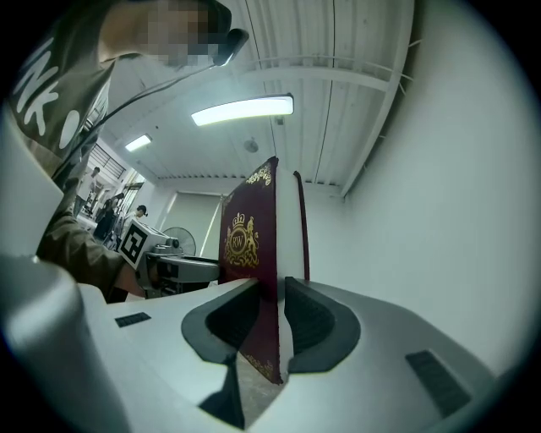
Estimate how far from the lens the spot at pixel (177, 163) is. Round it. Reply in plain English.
The spot at pixel (177, 163) lies at roughly 2.7 m from the camera.
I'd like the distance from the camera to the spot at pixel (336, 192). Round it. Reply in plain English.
The spot at pixel (336, 192) is at a depth of 2.3 m.
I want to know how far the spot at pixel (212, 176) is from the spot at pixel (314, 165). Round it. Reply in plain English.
The actual distance between the spot at pixel (212, 176) and the spot at pixel (314, 165) is close to 2.4 m.
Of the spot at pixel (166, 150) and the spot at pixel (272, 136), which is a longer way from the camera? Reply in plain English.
Checking the spot at pixel (166, 150) against the spot at pixel (272, 136), the farther from the camera turns out to be the spot at pixel (166, 150).
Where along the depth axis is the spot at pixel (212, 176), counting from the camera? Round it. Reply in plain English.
In this image, the depth of the spot at pixel (212, 176) is roughly 2.9 m.
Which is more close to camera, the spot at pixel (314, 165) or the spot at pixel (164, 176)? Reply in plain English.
In the comparison between the spot at pixel (314, 165) and the spot at pixel (164, 176), the closer to the camera is the spot at pixel (314, 165).
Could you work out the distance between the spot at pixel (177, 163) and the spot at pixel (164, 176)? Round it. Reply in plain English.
Measured in 3D, the distance from the spot at pixel (177, 163) to the spot at pixel (164, 176) is 1.3 m.
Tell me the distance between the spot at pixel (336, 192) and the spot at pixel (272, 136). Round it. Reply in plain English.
A string stretched from the spot at pixel (336, 192) to the spot at pixel (272, 136) would measure 1.6 m.
